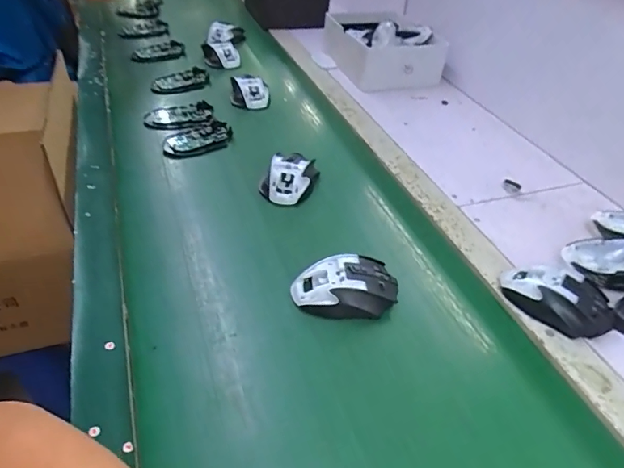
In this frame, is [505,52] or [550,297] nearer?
[550,297]

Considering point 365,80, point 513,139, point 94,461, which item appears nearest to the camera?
point 94,461

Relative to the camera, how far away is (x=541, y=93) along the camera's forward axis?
3.327 feet

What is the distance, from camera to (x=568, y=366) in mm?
468

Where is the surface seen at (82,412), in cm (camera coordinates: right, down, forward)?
(-20.4, 15.9, 40.9)

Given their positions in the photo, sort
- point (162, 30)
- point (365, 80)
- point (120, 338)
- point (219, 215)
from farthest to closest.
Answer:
point (162, 30), point (365, 80), point (219, 215), point (120, 338)

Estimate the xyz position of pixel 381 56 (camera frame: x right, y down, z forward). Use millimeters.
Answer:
(141, -365, 942)

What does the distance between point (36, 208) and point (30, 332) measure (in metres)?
0.262

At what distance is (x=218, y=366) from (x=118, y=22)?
1.130 meters

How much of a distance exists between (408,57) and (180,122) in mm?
487

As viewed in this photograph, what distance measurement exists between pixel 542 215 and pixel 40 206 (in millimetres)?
700

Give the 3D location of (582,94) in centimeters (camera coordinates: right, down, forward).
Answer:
(59.2, -30.7, 100.9)

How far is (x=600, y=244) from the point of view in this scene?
0.589 meters

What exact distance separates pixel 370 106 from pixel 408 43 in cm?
15.2

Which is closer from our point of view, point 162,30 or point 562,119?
point 562,119

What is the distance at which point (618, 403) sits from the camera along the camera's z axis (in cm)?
44.1

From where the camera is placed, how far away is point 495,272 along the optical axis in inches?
22.06

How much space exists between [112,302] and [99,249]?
10.1cm

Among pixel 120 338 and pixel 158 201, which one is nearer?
pixel 120 338

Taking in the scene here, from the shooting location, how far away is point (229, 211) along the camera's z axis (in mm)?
623

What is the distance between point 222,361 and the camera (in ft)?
1.463

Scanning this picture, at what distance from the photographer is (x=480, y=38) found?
0.982 m

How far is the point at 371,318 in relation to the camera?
0.498 m
